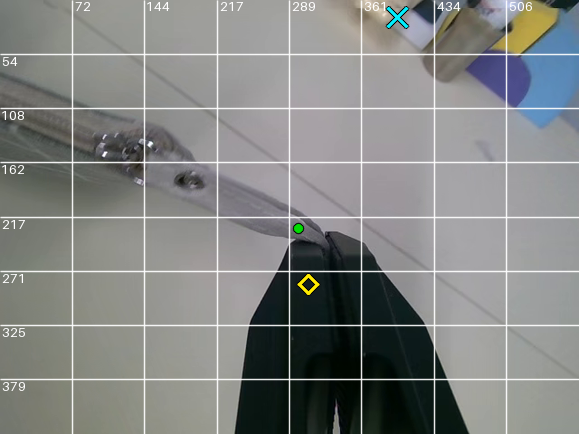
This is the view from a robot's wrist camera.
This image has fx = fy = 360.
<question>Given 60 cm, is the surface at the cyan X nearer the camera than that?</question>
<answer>yes</answer>
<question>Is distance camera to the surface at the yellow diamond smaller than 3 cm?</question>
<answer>no</answer>
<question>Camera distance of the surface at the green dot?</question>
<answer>8.8 cm</answer>
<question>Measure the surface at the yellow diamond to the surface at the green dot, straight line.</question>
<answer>2.1 cm</answer>
